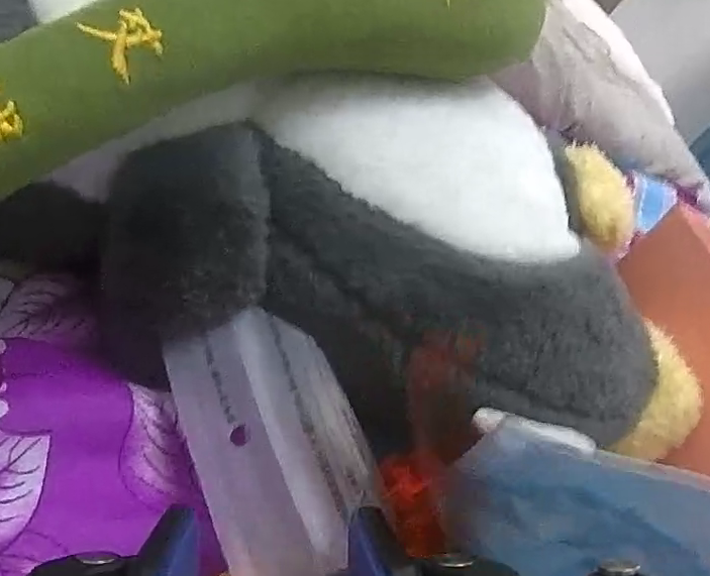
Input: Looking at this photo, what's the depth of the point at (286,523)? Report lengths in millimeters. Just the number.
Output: 168
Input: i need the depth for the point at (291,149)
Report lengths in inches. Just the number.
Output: 8.0
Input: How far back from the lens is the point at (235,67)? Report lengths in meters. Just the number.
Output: 0.177
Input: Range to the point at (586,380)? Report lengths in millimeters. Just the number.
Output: 218
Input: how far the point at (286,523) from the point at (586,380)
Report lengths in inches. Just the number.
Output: 4.0
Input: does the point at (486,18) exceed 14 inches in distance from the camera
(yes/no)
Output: no
